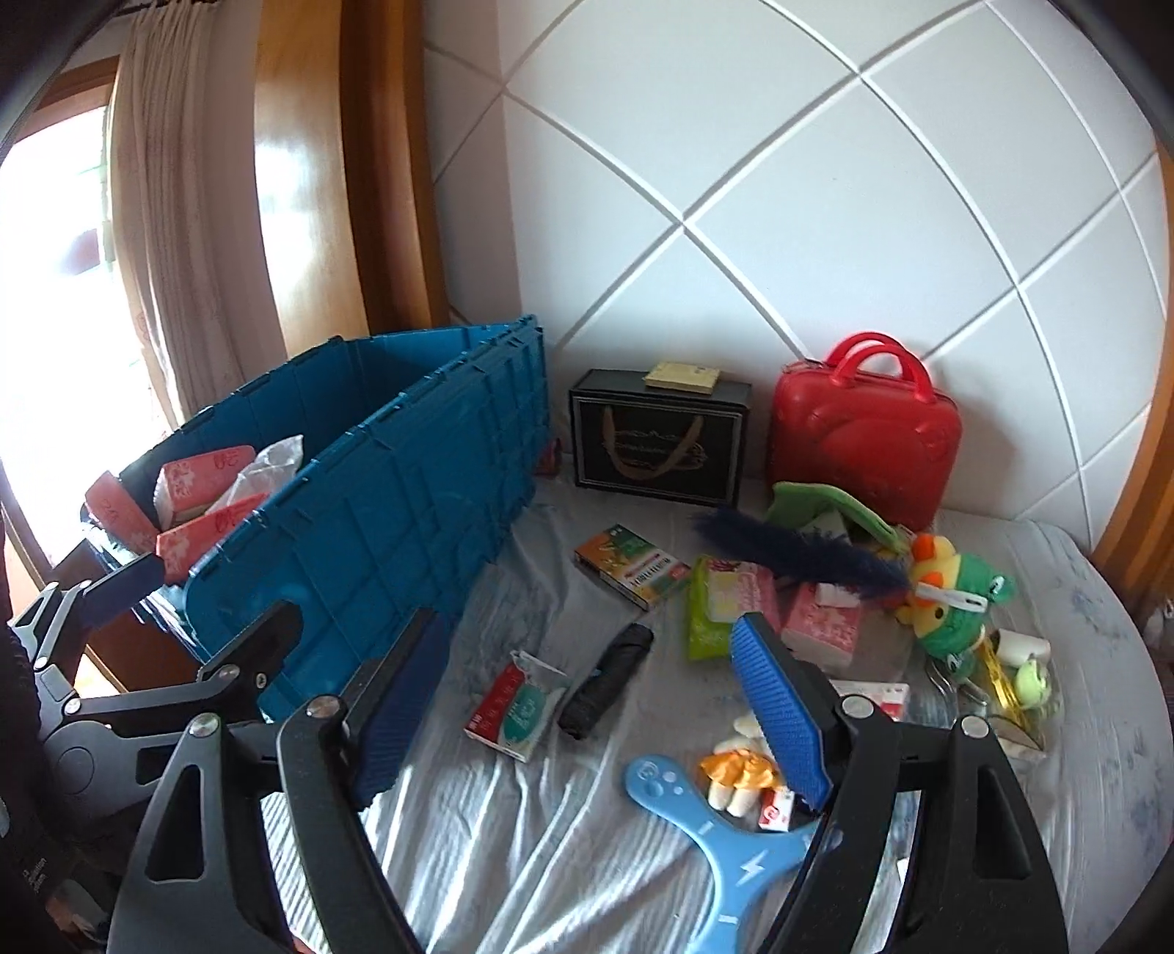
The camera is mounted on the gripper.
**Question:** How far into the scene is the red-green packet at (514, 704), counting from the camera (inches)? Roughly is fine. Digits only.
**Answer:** 16

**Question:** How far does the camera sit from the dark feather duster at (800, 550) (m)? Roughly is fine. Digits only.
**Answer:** 0.50

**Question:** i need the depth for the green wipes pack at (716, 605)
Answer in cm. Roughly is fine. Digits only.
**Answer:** 49

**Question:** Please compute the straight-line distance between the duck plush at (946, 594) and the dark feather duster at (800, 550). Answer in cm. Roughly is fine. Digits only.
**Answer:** 19

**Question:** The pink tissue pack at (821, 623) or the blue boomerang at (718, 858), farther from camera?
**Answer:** pink tissue pack

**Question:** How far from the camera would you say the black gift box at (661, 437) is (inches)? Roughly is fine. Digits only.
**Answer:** 26

